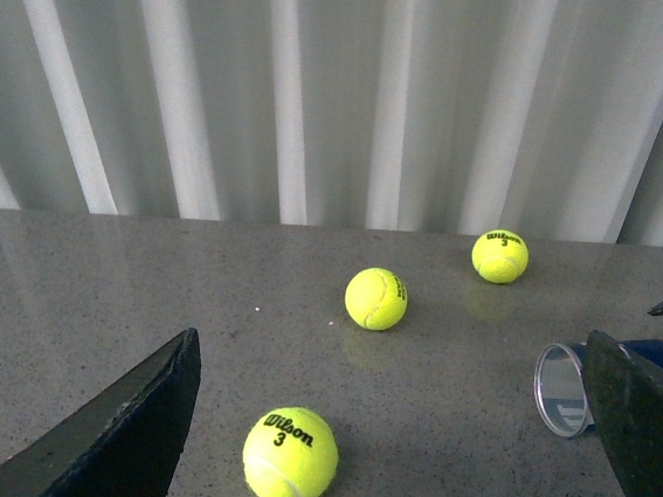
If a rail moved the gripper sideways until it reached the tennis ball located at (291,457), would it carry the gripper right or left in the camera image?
left

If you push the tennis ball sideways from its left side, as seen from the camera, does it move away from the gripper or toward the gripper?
toward the gripper

